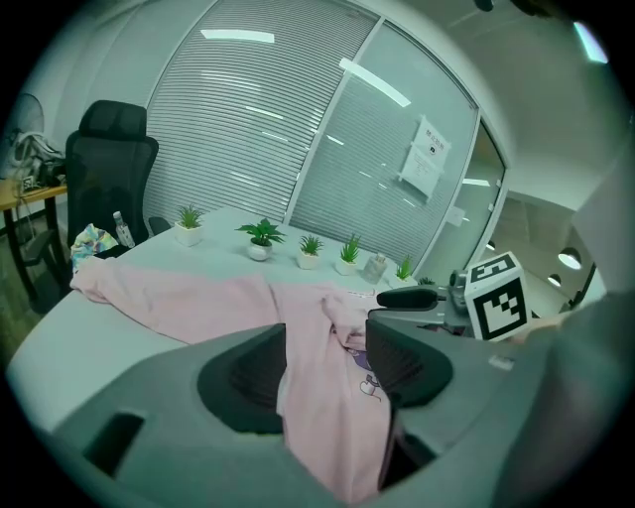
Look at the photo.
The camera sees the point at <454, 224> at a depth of 131.1 cm.
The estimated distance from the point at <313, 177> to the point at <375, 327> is 79.6 cm.
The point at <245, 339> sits 6.2 cm from the camera.
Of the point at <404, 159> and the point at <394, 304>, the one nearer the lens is the point at <394, 304>.
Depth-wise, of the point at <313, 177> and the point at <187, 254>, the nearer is the point at <187, 254>.
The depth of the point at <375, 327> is 8.1 cm.
